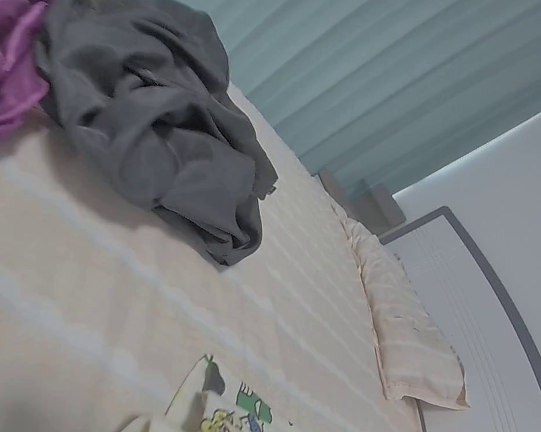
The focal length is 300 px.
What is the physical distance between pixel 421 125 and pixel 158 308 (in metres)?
1.705

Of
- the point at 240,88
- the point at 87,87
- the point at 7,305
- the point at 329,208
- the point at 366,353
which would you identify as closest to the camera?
the point at 7,305

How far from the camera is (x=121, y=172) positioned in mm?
174

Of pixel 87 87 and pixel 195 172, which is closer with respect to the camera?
pixel 87 87

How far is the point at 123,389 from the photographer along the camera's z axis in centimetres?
13.5

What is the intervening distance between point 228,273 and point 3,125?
0.779 ft

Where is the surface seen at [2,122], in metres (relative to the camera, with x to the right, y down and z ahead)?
(-0.156, -0.071, 0.139)

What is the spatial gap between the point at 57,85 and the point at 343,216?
113.6 cm

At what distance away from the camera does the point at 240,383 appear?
215mm

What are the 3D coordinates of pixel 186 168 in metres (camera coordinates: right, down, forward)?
(-0.067, -0.041, 0.245)

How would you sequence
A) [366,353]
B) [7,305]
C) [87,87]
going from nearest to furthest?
[7,305], [87,87], [366,353]

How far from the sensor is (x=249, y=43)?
4.271ft

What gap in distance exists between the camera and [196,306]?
23.3 centimetres

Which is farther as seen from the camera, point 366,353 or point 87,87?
point 366,353

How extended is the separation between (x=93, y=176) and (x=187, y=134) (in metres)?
0.089

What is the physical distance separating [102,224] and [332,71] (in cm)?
143.8

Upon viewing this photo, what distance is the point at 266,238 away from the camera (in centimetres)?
45.3

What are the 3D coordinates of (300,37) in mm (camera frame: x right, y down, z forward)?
(166, -784, 1308)

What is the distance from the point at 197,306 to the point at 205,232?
0.229ft

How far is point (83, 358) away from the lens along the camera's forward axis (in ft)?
0.414

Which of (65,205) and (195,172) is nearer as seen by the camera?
(65,205)

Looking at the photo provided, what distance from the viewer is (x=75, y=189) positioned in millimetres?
195

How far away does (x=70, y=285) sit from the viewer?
0.147 m
